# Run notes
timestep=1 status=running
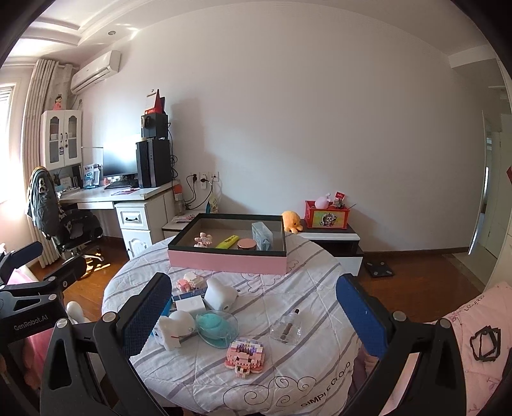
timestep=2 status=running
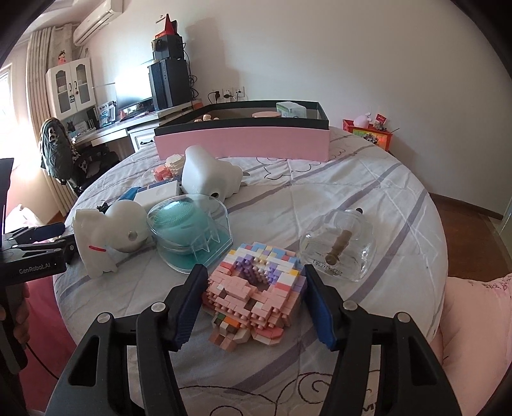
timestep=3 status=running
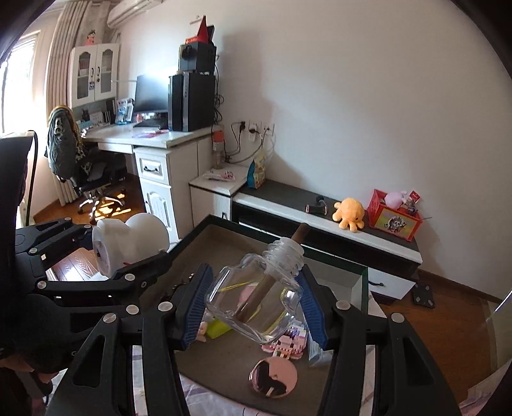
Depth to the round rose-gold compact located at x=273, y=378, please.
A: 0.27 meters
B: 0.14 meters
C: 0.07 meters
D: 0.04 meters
B: 0.14 meters
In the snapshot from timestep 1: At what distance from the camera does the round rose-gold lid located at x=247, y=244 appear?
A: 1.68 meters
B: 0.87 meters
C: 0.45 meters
C: 0.45 meters
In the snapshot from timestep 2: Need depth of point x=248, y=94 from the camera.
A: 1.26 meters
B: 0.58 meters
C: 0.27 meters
A: 1.26 meters
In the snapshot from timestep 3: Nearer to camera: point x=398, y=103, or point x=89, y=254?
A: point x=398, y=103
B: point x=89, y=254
A: point x=398, y=103
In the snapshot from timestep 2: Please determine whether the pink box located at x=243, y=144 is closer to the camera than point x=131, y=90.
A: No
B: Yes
B: Yes
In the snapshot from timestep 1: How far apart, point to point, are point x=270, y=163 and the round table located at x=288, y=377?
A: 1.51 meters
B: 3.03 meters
A: 1.51 meters
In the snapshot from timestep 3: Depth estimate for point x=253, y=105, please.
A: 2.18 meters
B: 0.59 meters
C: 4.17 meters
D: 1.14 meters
D: 1.14 meters
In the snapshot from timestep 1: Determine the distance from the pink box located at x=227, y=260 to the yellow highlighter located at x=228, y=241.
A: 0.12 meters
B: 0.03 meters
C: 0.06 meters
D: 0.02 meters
A: 0.12 meters
